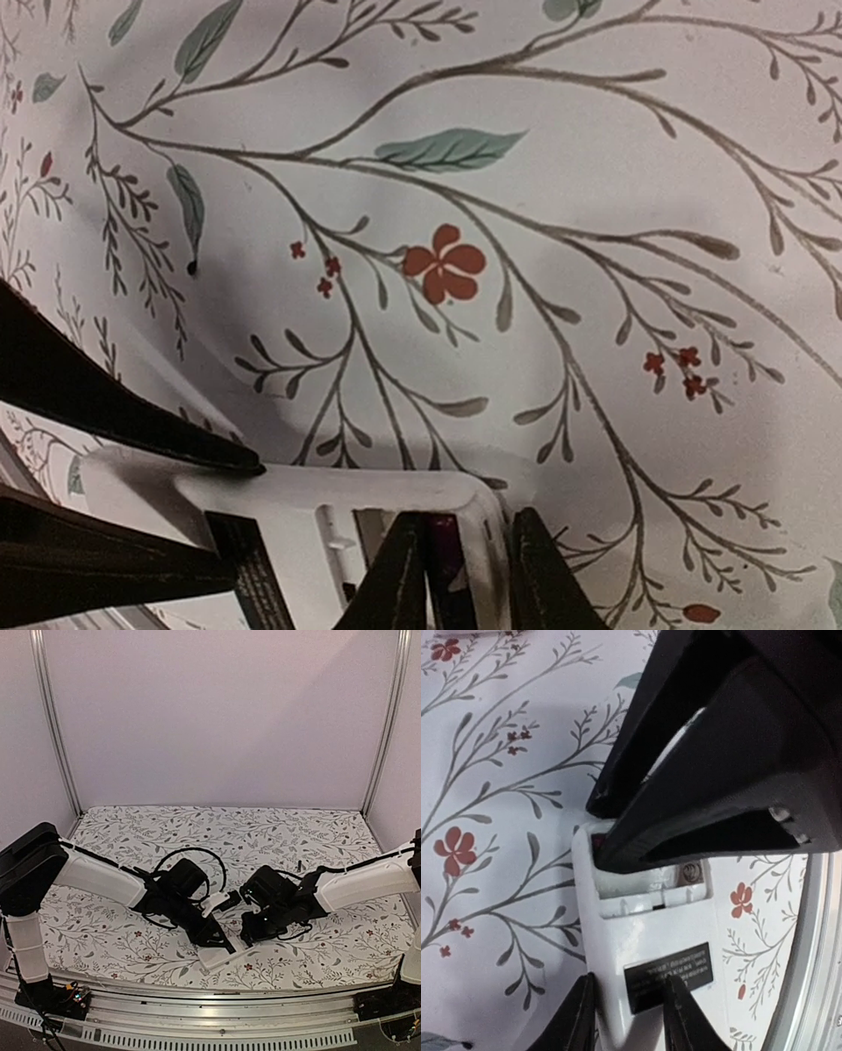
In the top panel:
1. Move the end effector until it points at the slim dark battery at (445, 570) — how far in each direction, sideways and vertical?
It needs 4 mm to the left and 1 mm down.
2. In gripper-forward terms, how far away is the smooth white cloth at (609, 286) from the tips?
I'd say 14 mm.
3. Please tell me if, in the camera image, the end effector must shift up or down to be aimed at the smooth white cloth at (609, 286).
Looks like up.
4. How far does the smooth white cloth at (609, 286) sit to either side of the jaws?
It comes to 25 mm to the right.
